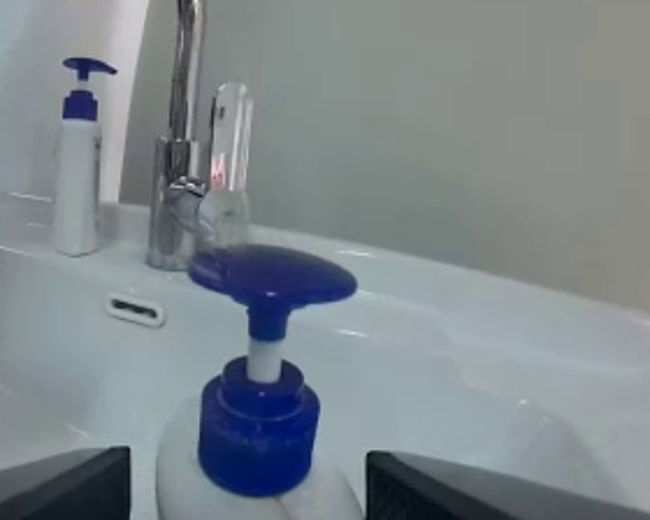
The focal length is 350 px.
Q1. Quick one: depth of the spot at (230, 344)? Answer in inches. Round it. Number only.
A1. 9

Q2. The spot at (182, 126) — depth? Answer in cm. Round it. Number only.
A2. 25

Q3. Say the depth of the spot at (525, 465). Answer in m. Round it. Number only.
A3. 0.20

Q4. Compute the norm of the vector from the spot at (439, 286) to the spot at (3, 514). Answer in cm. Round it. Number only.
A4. 32

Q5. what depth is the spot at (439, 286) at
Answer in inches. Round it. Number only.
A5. 12

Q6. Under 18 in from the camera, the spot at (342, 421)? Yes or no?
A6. Yes.

